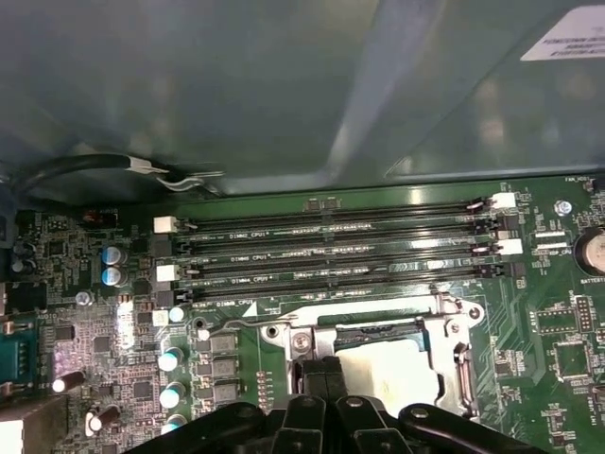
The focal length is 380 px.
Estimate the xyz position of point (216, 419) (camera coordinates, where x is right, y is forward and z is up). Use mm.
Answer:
(-22, 100, -51)

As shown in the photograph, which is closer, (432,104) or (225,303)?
(432,104)

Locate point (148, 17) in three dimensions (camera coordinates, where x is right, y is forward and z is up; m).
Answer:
(-0.026, 0.064, 0.037)

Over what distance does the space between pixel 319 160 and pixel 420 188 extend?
6.0 centimetres

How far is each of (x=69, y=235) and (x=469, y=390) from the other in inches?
7.54

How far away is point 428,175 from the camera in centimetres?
17.3

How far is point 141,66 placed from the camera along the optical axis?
0.078 m

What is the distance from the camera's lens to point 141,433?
0.526 ft

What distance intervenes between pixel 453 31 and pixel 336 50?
0.022 meters

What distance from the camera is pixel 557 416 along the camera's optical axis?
171mm

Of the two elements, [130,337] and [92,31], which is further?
[130,337]

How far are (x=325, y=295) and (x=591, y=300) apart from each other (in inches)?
5.08

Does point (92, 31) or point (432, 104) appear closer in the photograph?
point (92, 31)

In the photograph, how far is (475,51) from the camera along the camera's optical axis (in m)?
0.076

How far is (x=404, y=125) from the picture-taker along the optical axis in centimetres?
11.2

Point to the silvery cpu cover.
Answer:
[462, 363]

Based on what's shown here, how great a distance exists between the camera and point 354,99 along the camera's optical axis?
0.097 metres

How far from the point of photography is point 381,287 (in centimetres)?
17.3

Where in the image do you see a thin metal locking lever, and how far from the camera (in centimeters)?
[248, 323], 16.8 centimeters
